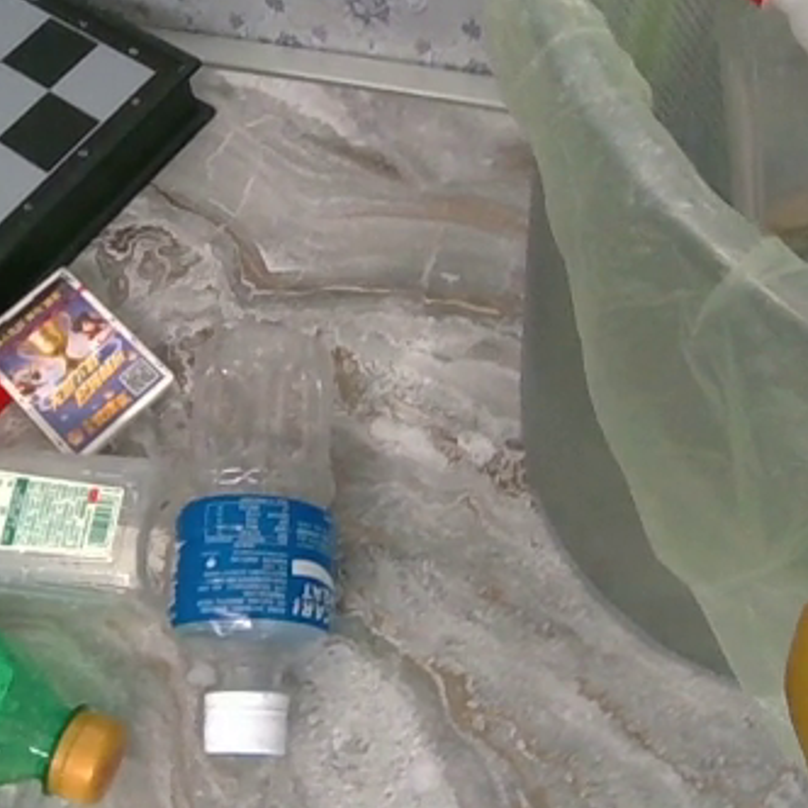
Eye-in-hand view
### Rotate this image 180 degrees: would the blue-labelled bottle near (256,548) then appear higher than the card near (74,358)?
yes

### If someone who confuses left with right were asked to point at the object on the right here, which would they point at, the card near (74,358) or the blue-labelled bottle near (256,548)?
the card

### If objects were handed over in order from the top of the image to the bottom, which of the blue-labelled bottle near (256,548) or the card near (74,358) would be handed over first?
the card

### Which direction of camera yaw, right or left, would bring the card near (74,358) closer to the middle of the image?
left

